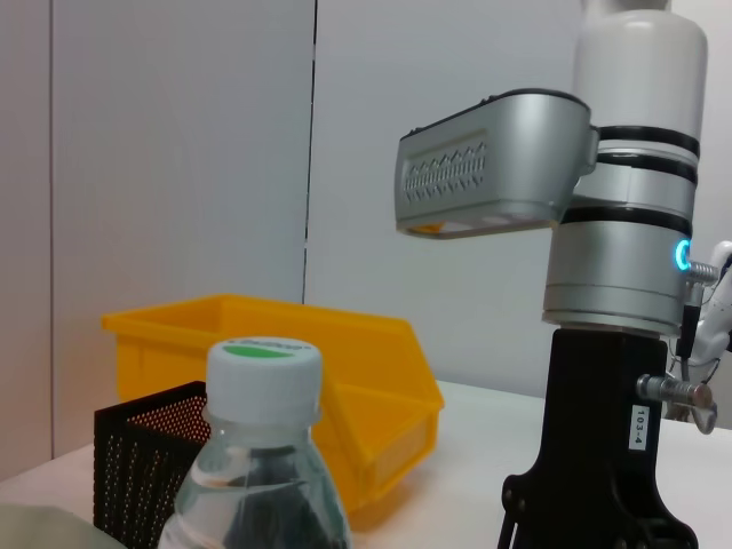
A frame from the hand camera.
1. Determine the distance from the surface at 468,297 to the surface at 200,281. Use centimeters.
That's roughly 32.3 centimeters.
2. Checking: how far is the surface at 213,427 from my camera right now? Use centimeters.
Estimated at 19.4 centimeters.
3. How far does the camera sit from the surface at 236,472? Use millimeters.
It's roughly 190 millimeters from the lens.
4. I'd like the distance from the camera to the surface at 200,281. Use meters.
I'd say 0.702 meters.
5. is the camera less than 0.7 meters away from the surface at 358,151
no
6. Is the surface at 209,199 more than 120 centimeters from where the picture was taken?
no
